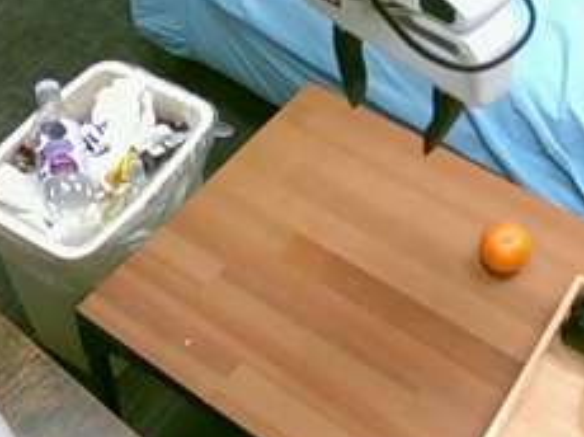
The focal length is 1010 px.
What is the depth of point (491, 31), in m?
0.738
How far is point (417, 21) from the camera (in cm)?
78.8
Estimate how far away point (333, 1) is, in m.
0.859
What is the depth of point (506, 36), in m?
0.749
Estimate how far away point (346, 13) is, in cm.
85.4
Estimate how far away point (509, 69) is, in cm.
77.1
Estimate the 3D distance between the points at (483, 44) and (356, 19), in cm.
13.9
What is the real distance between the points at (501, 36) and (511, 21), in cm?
1.5
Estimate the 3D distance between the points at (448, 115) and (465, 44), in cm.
11.0
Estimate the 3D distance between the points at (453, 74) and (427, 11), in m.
0.062
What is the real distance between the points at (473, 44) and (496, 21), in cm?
2.5
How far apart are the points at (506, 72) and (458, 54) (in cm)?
4.0
